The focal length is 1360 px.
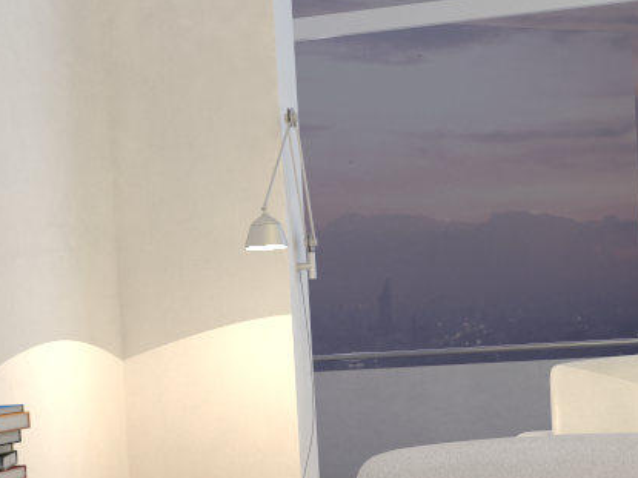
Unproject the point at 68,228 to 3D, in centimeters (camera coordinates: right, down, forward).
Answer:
(-92, -4, 499)

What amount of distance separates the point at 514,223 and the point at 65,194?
9.24 m

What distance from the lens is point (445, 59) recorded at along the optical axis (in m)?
13.6

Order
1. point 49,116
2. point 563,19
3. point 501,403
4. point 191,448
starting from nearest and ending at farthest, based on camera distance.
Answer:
point 49,116 < point 191,448 < point 501,403 < point 563,19

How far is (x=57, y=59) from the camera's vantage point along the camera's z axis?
5029 millimetres

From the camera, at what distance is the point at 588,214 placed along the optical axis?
14.2 meters

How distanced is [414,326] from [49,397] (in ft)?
28.3

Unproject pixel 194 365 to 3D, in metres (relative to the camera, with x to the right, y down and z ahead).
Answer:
(-0.50, 0.50, 5.39)

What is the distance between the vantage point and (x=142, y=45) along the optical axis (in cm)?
552

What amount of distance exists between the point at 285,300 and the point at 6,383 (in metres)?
1.34

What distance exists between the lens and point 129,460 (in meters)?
5.42

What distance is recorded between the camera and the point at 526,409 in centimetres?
877

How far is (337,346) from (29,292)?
324 inches

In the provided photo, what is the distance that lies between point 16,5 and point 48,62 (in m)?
0.30

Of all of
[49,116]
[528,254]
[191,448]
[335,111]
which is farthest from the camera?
[528,254]

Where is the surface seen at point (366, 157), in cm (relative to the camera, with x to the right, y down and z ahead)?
(44, -76, 1303)

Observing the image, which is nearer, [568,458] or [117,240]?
[568,458]

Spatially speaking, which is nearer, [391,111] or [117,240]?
[117,240]

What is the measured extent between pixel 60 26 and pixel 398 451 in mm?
3831

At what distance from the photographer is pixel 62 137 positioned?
16.4 ft

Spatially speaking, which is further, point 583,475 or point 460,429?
point 460,429

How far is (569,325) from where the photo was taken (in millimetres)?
13989

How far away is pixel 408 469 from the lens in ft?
4.97
